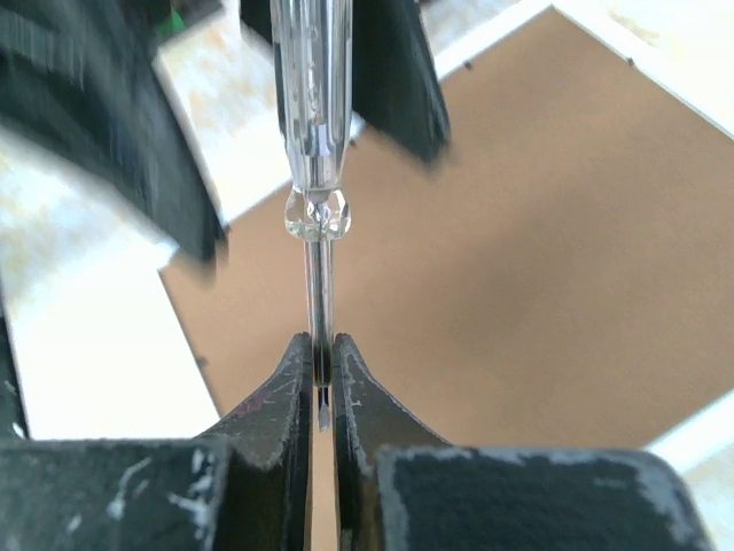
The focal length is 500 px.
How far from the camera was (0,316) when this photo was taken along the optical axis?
0.47m

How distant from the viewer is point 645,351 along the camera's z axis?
0.33m

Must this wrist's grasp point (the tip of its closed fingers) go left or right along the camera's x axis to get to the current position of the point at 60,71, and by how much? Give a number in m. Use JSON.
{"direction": "left", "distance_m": 0.046}

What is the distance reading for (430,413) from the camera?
0.35 m

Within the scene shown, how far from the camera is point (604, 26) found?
0.43 m

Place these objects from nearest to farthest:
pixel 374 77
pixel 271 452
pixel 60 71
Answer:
pixel 271 452 → pixel 60 71 → pixel 374 77

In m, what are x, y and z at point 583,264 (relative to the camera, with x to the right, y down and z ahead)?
(0.154, -0.008, 0.363)

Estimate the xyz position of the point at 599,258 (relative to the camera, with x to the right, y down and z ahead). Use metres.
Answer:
(0.165, -0.012, 0.362)

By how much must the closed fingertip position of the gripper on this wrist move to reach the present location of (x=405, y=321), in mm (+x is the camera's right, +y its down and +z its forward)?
(41, 13, 227)

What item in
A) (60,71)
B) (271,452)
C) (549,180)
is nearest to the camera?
(271,452)

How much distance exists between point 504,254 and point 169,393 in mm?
288

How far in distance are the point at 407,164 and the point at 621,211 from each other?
168 mm

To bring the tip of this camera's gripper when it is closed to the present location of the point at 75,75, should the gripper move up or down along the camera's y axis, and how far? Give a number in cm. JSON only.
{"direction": "up", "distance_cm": 5.8}

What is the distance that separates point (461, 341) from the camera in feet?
1.18

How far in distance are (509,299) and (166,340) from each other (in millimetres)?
282

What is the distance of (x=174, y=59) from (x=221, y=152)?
162 mm

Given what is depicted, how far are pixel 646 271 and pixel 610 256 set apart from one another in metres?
0.02

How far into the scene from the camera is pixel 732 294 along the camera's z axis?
13.17 inches

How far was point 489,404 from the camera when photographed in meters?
0.34

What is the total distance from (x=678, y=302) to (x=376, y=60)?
1.020 feet

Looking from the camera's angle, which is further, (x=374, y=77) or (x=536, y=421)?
(x=536, y=421)

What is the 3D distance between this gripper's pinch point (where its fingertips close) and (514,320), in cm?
24.0

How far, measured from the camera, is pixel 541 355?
13.57 inches

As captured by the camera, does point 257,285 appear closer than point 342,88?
No

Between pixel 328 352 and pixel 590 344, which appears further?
pixel 590 344

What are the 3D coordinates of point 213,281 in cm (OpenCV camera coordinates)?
(-13.4, 0.6, 42.7)

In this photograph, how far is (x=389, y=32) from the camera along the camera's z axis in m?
0.11
